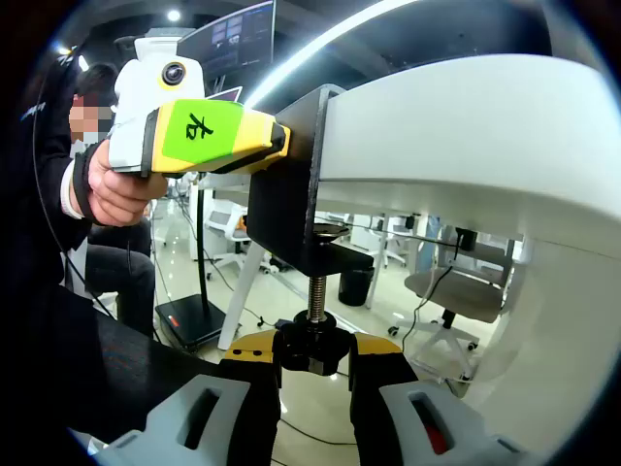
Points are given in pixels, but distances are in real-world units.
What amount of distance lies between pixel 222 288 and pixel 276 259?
0.709 meters

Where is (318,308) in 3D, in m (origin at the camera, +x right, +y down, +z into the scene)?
(0.000, 0.036, 0.093)

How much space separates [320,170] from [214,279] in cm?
172.6

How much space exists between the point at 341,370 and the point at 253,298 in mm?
810

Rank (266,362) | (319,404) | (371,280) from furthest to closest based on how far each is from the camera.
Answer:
(371,280), (319,404), (266,362)

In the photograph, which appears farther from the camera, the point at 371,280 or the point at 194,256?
the point at 194,256

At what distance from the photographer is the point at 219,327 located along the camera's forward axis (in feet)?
2.752

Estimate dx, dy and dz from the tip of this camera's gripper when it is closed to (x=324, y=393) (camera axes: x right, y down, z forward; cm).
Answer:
(0.9, 58.3, 50.9)

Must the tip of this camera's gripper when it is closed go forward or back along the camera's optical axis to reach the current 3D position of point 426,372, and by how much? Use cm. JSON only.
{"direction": "forward", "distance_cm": 59.3}

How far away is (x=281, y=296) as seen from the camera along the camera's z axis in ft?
4.753

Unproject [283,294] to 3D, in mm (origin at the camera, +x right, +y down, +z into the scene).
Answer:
(-268, 462, 1489)

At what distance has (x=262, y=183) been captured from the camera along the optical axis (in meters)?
0.078

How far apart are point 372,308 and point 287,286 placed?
68.7 centimetres

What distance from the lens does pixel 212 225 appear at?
4.878ft

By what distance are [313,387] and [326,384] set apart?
0.189 ft

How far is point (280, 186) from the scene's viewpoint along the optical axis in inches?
2.56

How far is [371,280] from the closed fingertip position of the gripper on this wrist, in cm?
139.8

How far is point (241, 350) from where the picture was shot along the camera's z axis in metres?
0.078

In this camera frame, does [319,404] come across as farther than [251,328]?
No

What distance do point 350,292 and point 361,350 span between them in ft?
4.694

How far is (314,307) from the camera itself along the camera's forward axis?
93mm

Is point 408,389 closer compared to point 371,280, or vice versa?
point 408,389

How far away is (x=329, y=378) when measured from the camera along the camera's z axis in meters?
0.729

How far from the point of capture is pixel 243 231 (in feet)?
4.811

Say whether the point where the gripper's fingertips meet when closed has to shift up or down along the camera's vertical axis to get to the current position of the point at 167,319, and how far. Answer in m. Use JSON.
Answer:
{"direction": "down", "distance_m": 0.382}

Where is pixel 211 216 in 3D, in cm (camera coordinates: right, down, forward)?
(-92.5, -14.9, 158.2)

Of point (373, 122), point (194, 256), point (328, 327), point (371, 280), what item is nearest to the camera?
point (373, 122)
